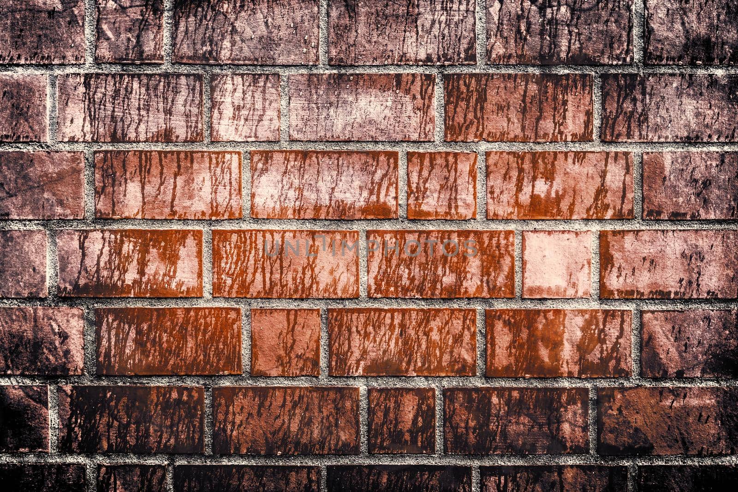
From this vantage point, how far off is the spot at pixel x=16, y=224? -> ~804 millimeters
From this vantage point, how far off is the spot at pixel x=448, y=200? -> ~794 millimeters
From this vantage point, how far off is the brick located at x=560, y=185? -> ~793 millimeters
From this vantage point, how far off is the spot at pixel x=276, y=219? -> ~797 millimeters
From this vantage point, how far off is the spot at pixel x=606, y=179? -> ~792 millimeters
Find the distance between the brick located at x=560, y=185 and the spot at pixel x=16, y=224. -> ~905 millimeters
